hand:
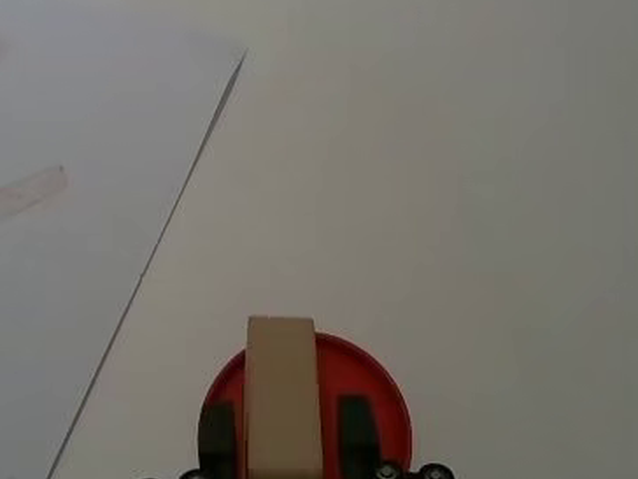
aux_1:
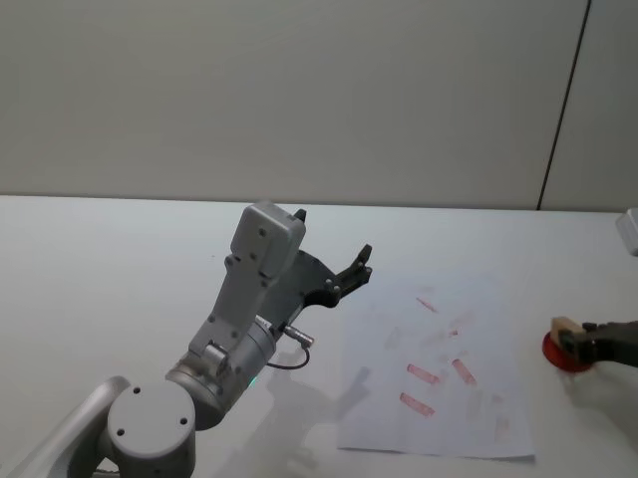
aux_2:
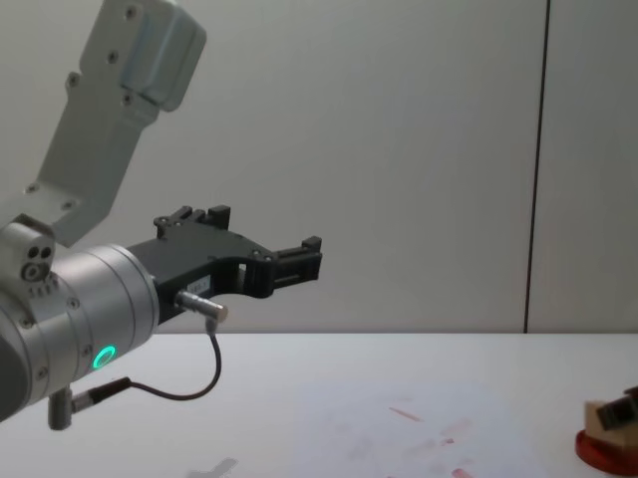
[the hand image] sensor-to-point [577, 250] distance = 24.6 centimeters.
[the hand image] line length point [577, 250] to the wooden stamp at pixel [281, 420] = 13.5 centimeters.
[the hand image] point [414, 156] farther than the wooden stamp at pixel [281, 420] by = 9.5 centimeters.
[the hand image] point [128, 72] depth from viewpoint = 26.3 centimeters.
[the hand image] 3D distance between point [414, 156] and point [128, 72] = 11.4 centimeters.
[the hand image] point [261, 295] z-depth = 23.3 centimeters.
